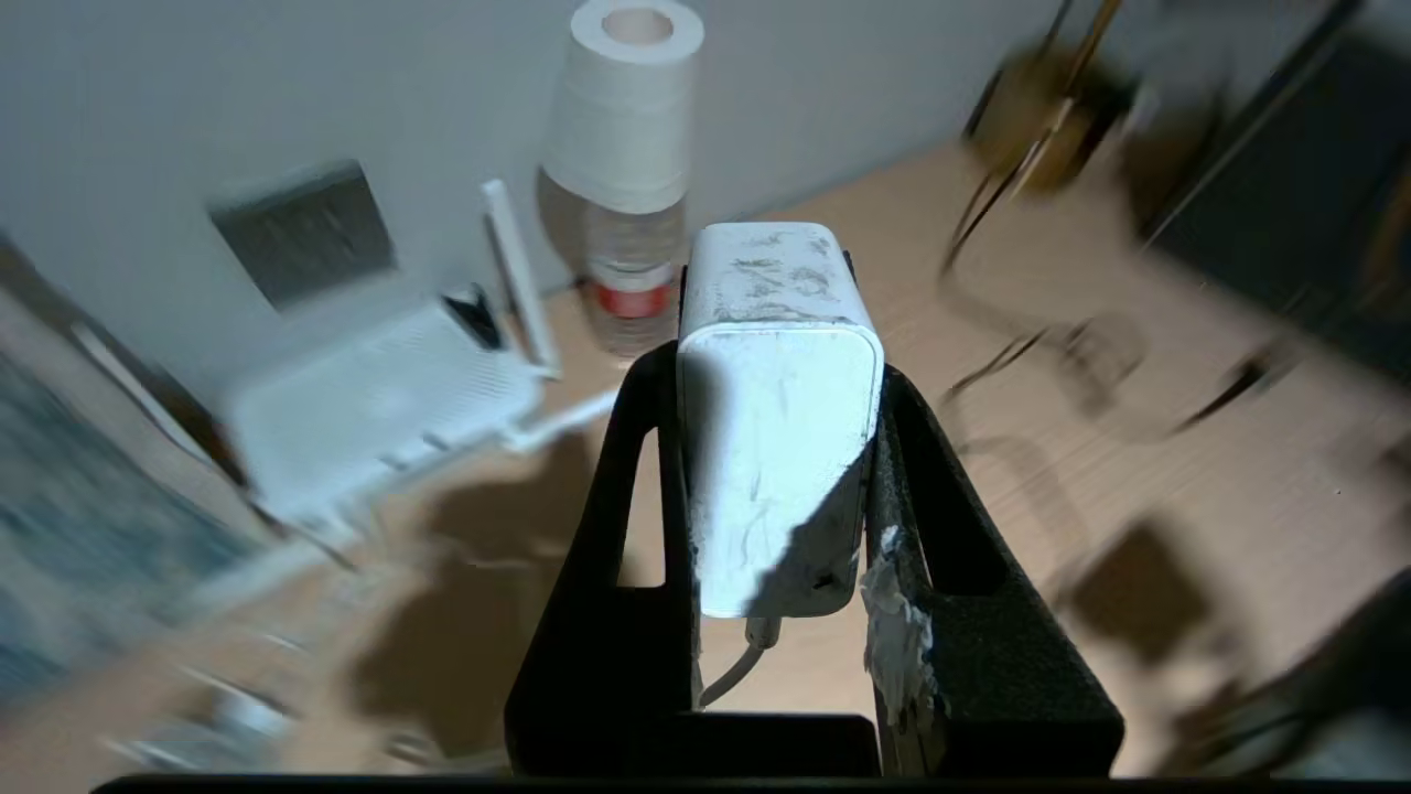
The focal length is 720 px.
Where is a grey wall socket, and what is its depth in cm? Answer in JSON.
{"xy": [303, 233], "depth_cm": 46.6}
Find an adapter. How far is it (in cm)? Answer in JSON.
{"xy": [777, 440], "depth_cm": 10.9}
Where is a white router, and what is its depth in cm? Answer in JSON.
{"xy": [376, 403], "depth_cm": 54.4}
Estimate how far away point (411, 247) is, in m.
0.523
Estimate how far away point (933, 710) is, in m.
0.071
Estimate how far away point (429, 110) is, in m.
0.456
